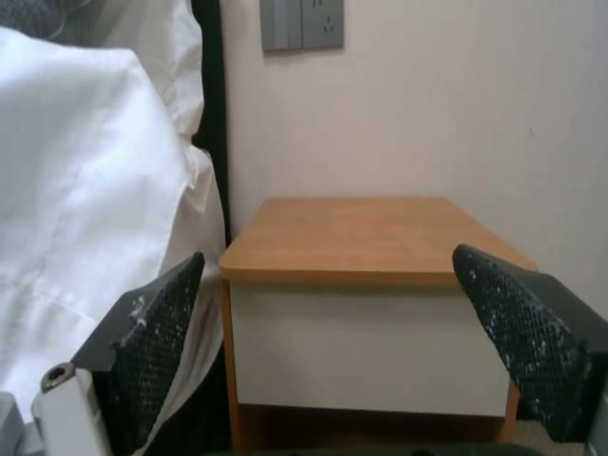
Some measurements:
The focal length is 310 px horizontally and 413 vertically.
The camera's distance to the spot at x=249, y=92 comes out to 0.67 meters.
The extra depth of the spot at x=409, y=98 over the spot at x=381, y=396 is 0.23 meters.
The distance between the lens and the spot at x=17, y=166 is 0.11 meters.
